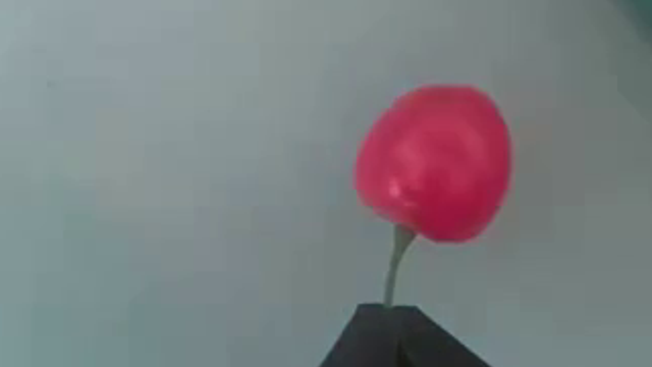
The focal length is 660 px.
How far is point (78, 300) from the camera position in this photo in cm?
13.0

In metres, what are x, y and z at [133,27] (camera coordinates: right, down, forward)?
(-0.035, -0.028, 0.123)

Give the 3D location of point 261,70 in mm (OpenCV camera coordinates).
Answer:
(-12, -20, 122)

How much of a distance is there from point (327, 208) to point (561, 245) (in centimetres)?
4.4

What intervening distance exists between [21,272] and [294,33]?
0.07 m

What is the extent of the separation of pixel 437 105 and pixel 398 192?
0.053ft

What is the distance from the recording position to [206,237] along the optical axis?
0.417ft

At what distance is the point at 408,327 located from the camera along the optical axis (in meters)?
0.10

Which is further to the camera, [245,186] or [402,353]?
[245,186]

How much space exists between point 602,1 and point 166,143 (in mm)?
82

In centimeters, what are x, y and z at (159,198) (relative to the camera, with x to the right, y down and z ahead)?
(-3.2, 0.3, 12.7)

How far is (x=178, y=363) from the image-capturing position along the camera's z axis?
0.13 m

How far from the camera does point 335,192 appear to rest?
0.408ft

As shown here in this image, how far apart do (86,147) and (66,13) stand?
0.96 inches

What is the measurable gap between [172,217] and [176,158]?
0.01 meters

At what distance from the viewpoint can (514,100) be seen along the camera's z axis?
12.0 centimetres

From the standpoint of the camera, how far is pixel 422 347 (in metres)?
0.09

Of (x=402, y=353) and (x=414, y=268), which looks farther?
(x=414, y=268)

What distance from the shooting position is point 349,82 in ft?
0.40

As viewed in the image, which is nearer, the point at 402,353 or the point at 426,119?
the point at 402,353

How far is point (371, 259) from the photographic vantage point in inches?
4.94
